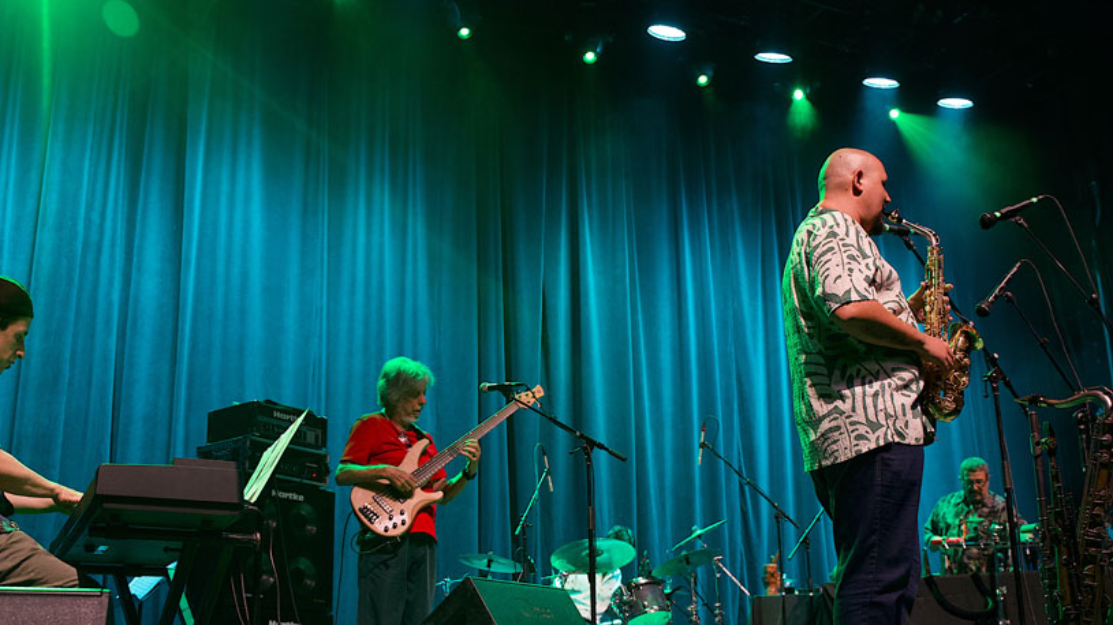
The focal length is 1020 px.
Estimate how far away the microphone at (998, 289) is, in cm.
346.7
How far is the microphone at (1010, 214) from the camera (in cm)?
319.3
